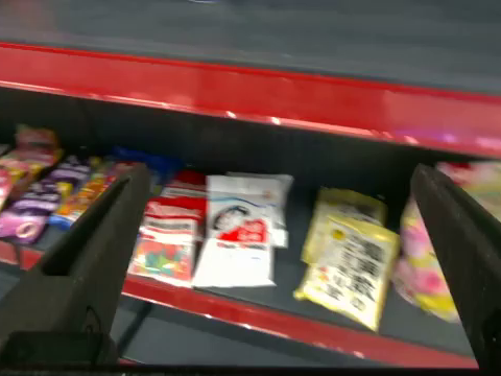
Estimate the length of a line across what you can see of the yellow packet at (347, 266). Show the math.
Physical size ≈ 12.1 cm
Edge pixels: (320, 255), (388, 283)
Size in the image = √((388 - 320)² + (283 - 255)²) = 74 px
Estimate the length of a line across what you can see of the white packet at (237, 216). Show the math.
Physical size ≈ 21.0 cm
Edge pixels: (233, 286), (240, 178)
Size in the image = √((240 - 233)² + (286 - 178)²) = 108 px
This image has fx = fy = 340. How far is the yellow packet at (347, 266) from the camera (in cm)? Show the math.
Depth = focal length × physical size / size in the image = 340 × 12.1 / 74 = 55.6 cm
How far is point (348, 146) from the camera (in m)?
0.655
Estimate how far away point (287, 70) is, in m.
0.257
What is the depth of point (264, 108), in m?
0.270
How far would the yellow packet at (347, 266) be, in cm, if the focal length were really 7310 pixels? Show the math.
Depth = focal length × physical size / size in the image = 7310 × 12.1 / 74 = 1195.3 cm
